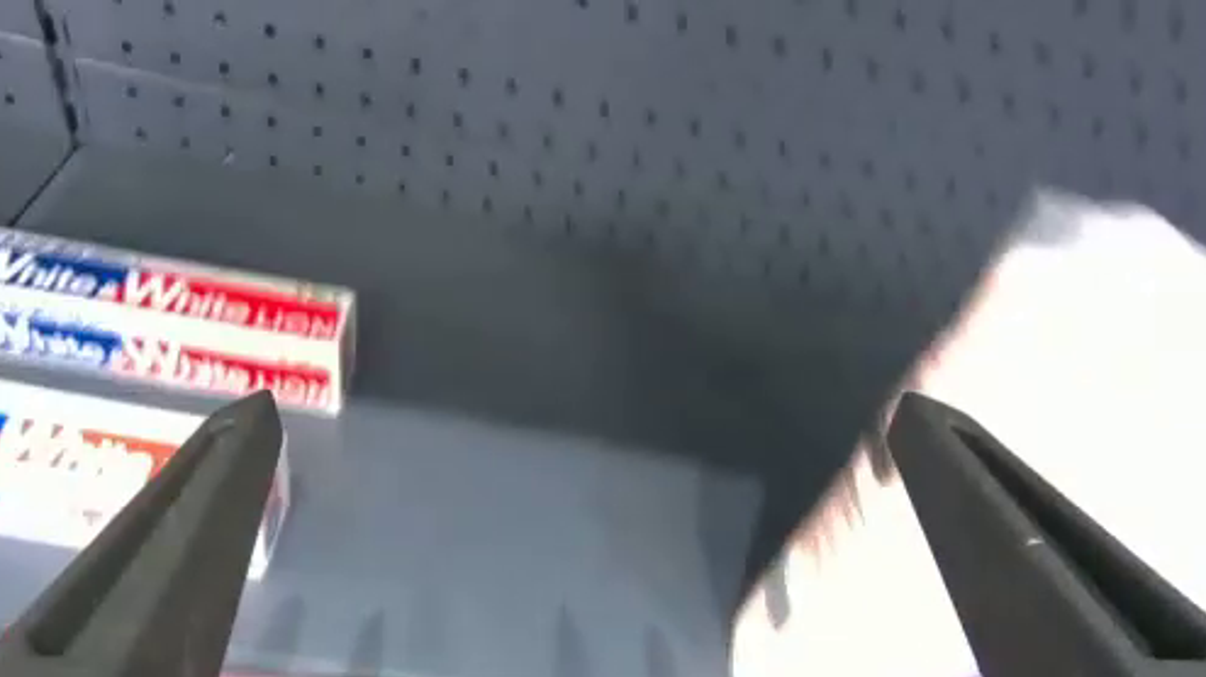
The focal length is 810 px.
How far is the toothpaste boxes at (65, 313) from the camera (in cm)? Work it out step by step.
Actual span ~ 5.4 cm
Endpoints: (57, 364), (78, 242)
Span in the image = sqrt((78 - 57)**2 + (364 - 242)**2) = 124 px
Distance = focal length * actual span / span in the image = 810 * 5.4 / 124 = 35.3 cm
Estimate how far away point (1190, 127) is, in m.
0.458
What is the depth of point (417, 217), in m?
0.484
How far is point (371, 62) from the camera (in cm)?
45.5
